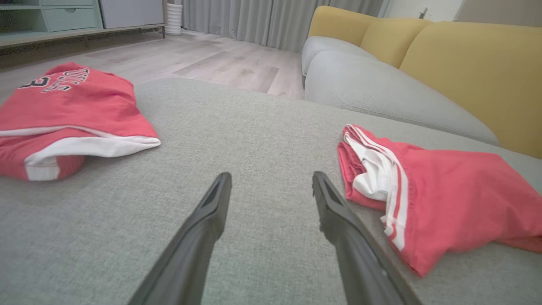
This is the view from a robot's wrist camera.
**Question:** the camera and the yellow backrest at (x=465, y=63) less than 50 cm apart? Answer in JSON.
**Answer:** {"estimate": false}

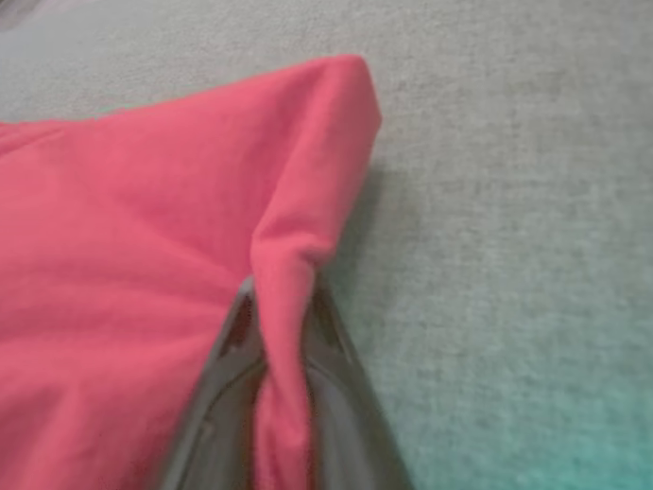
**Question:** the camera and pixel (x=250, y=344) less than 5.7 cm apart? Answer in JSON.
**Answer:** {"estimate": false}

